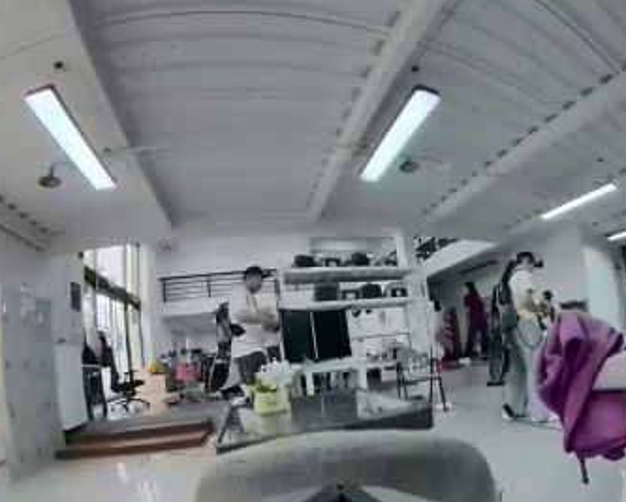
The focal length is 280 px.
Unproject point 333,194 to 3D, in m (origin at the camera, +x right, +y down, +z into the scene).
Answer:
(0.275, -0.776, 4.017)

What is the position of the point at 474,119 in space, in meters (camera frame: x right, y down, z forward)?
(1.578, -1.433, 2.704)

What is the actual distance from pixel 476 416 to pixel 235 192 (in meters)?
3.893

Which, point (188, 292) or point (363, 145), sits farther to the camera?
point (188, 292)

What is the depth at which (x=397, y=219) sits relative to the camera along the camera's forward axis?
4675 millimetres

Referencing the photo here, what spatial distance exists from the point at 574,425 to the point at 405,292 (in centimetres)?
398.4

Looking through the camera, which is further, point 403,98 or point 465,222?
point 465,222

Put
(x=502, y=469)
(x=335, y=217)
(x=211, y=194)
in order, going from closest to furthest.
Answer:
(x=502, y=469), (x=211, y=194), (x=335, y=217)

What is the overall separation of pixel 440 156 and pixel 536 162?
136.2 cm

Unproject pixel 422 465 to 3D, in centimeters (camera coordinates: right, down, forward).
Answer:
(7.8, 14.8, 15.3)

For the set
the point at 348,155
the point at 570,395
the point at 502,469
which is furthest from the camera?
the point at 348,155

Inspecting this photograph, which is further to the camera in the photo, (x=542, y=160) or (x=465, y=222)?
(x=465, y=222)

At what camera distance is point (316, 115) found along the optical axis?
2683 mm

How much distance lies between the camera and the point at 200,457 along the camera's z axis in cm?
212.1

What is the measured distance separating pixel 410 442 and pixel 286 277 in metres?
3.426

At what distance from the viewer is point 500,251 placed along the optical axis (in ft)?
16.963

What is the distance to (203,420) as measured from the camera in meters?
2.896

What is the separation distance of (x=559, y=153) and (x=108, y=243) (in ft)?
19.664

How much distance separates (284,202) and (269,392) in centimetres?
341.5

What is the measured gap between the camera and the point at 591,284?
417.1 centimetres

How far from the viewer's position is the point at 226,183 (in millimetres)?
3506

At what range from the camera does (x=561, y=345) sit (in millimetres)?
198

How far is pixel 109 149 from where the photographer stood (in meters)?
2.524
